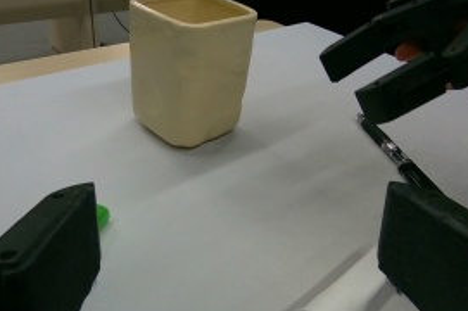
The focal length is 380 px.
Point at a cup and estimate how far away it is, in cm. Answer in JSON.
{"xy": [190, 26], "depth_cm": 26.2}
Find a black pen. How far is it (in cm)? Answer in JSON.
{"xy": [413, 173], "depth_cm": 32.9}
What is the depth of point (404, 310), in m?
0.23
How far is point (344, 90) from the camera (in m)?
0.47
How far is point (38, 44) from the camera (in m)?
2.20
